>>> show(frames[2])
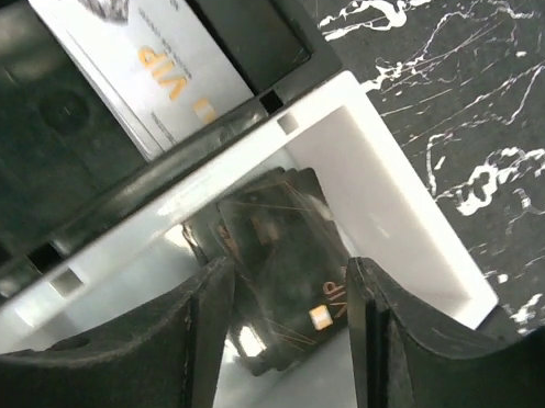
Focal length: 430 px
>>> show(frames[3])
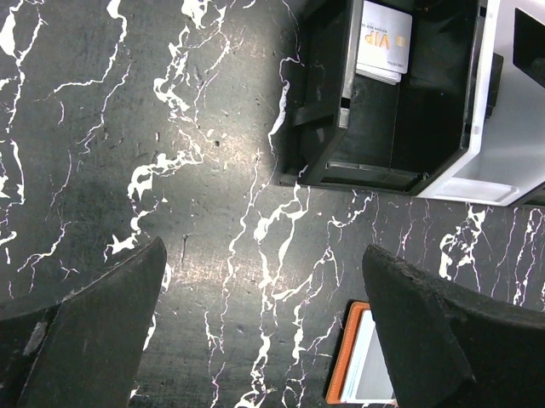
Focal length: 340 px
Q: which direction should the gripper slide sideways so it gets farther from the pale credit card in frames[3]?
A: left
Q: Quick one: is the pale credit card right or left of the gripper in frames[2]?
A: left
